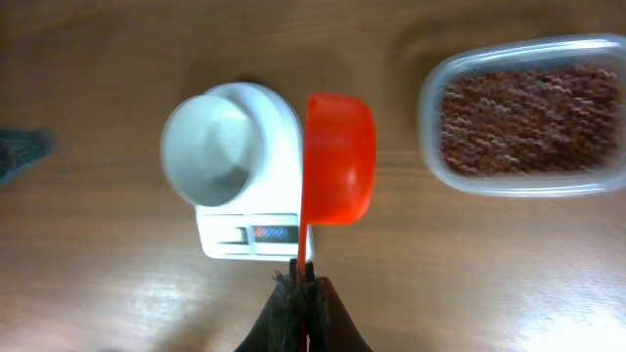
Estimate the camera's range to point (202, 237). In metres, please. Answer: 0.434 metres
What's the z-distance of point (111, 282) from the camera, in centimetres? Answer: 53.1 centimetres
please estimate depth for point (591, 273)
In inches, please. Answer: 12.0 inches
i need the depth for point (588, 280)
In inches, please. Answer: 12.0 inches
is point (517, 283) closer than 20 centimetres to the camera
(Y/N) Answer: N
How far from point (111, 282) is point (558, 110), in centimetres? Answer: 65.0 centimetres
